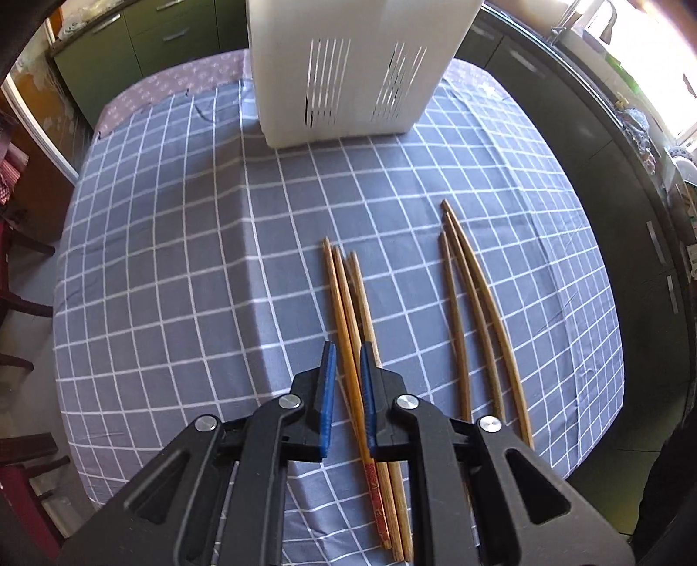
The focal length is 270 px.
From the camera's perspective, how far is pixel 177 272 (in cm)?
15.0

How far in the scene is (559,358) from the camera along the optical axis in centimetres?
17.7

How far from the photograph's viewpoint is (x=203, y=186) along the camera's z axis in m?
0.17

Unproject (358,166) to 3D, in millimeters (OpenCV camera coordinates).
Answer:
(9, -91, 191)

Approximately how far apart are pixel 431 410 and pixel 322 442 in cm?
3.4

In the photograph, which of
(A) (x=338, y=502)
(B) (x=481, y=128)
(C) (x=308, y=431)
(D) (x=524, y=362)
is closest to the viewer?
(C) (x=308, y=431)

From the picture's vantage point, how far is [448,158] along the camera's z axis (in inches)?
8.30

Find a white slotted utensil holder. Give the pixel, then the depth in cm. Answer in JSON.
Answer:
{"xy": [349, 65], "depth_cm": 12.3}

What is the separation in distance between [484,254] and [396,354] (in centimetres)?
10.7

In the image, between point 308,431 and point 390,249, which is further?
point 390,249

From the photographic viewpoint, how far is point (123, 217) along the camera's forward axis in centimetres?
15.2

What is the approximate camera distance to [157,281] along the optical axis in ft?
0.48

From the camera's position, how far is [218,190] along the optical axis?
16.9 centimetres

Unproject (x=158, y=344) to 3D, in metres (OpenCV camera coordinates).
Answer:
(-0.119, 0.038, 0.136)

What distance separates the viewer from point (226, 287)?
153 millimetres

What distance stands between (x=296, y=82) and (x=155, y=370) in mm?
198

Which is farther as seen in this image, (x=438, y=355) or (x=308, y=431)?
(x=438, y=355)

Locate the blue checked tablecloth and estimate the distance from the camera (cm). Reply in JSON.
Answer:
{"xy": [174, 261], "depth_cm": 15.1}

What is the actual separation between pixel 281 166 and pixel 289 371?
143mm
